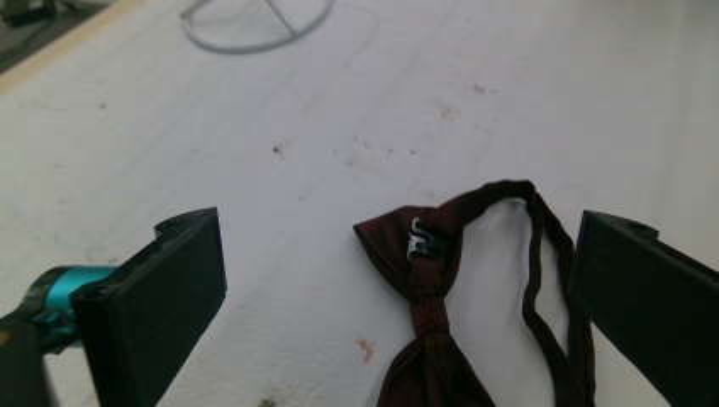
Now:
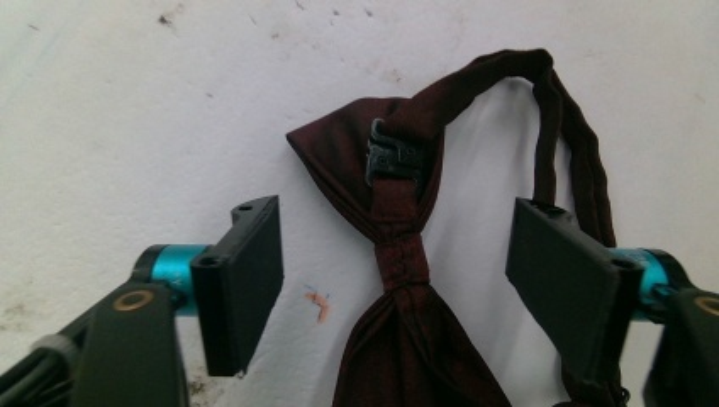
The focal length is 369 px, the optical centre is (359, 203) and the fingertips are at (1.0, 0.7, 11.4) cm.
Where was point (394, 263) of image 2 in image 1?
[423, 315]
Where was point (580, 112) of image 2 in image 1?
[559, 223]
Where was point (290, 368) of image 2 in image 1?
[341, 396]
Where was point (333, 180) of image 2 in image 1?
[384, 257]
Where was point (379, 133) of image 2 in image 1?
[417, 227]
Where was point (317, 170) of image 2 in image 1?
[373, 249]
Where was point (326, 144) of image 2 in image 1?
[380, 234]
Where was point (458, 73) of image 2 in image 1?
[472, 192]
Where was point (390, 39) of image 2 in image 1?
[427, 170]
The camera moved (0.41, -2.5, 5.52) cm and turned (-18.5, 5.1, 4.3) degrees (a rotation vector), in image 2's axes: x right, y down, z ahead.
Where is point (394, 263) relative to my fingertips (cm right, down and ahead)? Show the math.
Match in image 1: (423, 315)
Lens distortion: small
Corrected for the turn = (423, 315) rotated by (18.5, -5.1, -4.3) degrees = (391, 188)
Parallax in y = 188 - 263 = -75 px
Pixels from centre = 188 - 203 = -15 px
Depth = (focal length * move down - pixels from centre * move ahead) / parallax = (369 * (-2.5) - (-15) * 5.52) / (-75) = (-922.5 - (-82.8)) / (-75) = -839.7 / (-75) = 11.2 cm
Right of the camera = (x - centre x) * depth / focal length = (394 - 359) * 11.2 / 369 = 1.1 cm
Down from the camera = (y - centre y) * depth / focal length = (263 - 203) * 11.2 / 369 = 1.8 cm
Offset = (right, down, depth) - fingertips = (1.1, 1.8, 11.2) - (1.0, 0.7, 11.4) = (0.1, 1.1, -0.2) cm
Is that point where the fingertips would close? yes
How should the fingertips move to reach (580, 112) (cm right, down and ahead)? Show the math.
Match in image 1: (559, 223)
Lens distortion: small
Corrected for the turn = (559, 223) rotated by (18.5, -5.1, -4.3) degrees = (522, 89)
Parallax in x = 522 - 580 = -58 px
Pixels from centre = 522 - 359 = 163 px
Depth = (focal length * move right - pixels from centre * move ahead) / parallax = (369 * 0.41 - 163 * 5.52) / (-58) = (151.29 - 899.76) / (-58) = -748.47 / (-58) = 12.9 cm
Right of the camera = (x - centre x) * depth / focal length = (580 - 359) * 12.9 / 369 = 7.7 cm
Down from the camera = (y - centre y) * depth / focal length = (112 - 203) * 12.9 / 369 = -3.2 cm
Offset = (right, down, depth) - fingertips = (7.7, -3.2, 12.9) - (1.0, 0.7, 11.4) = (6.7, -3.9, 1.5) cm
Is that point where the fingertips would close? no
